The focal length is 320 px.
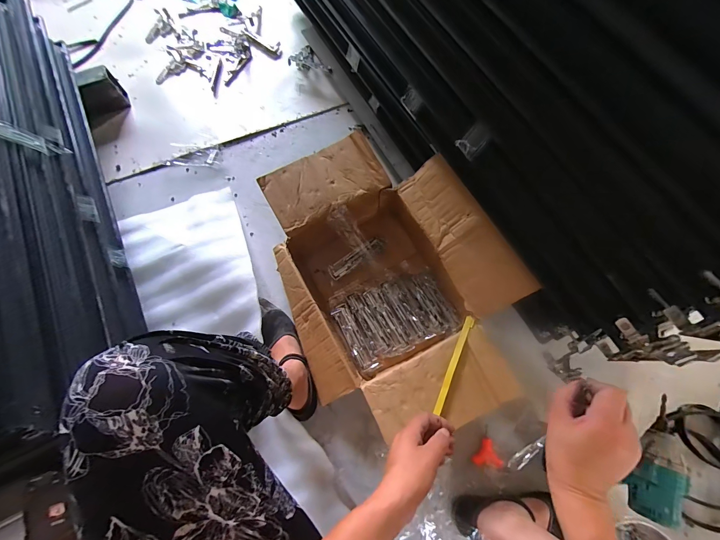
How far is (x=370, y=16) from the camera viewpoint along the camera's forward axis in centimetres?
63.3

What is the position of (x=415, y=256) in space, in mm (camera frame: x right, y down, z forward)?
(143, -34, 811)

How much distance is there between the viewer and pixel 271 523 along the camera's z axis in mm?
310

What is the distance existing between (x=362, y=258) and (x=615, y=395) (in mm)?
554

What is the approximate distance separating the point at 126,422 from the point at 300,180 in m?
0.555

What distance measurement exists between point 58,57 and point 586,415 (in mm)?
1359

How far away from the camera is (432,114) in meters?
0.594

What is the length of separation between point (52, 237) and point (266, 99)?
0.696 meters

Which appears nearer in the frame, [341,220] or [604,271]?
[604,271]

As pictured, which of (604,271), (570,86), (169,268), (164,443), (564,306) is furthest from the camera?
(169,268)

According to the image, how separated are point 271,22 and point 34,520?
1349 mm

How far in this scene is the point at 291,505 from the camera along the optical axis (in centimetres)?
35.2

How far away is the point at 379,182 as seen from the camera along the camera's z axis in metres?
0.722

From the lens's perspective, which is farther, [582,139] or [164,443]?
[582,139]

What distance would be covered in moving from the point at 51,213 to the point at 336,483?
2.404 feet

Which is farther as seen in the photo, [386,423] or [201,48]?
[201,48]

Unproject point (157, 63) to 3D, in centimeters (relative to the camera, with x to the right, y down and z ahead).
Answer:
(-64.7, -66.2, 100.9)

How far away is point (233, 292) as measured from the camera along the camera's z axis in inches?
29.40

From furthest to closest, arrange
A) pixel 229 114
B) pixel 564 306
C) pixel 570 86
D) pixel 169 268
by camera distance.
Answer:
pixel 229 114
pixel 169 268
pixel 564 306
pixel 570 86

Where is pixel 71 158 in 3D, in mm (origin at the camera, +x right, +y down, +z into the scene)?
(-619, -240, 677)

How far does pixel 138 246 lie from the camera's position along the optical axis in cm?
77.3

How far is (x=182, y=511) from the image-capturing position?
10.03 inches

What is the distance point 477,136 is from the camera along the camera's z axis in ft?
1.685
